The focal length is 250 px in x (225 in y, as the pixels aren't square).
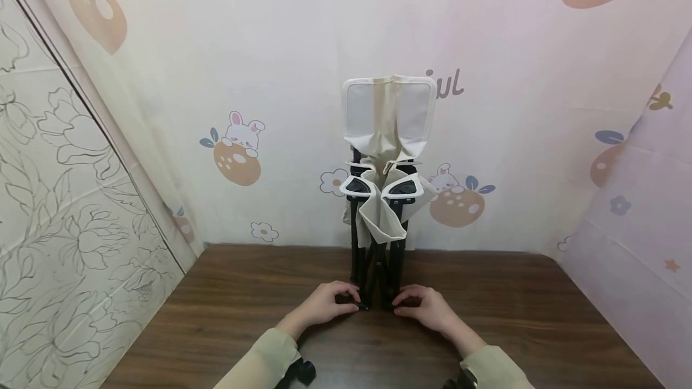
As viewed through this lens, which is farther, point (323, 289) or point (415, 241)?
point (415, 241)

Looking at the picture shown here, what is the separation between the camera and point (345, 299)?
22.78 inches

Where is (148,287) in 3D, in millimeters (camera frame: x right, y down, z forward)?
(-418, 227, 560)

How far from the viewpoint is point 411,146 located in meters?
0.415

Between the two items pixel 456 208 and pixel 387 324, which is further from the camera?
pixel 456 208

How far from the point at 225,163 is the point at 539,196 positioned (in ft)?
2.501

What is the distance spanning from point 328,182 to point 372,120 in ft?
0.831

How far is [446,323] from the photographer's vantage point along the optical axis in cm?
47.5

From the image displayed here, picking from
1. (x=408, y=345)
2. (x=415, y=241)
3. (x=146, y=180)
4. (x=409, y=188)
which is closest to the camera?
(x=409, y=188)

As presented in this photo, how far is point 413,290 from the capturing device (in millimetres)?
555

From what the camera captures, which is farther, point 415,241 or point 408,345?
point 415,241

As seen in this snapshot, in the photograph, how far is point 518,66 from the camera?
0.499m

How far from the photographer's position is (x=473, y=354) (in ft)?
1.404

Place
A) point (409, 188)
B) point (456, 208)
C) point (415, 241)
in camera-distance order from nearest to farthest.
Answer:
point (409, 188)
point (456, 208)
point (415, 241)

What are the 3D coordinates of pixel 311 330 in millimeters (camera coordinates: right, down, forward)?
(-56, 322, 542)

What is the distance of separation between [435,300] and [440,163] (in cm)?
33.2

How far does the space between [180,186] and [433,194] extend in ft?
2.032

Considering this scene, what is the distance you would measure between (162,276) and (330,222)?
0.432 meters

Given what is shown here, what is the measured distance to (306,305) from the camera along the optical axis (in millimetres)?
515

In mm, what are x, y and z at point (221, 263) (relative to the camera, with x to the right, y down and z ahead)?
(-330, 215, 717)

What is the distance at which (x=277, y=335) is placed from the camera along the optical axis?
463 mm

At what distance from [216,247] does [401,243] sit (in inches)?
23.05

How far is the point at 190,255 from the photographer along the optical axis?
0.726m
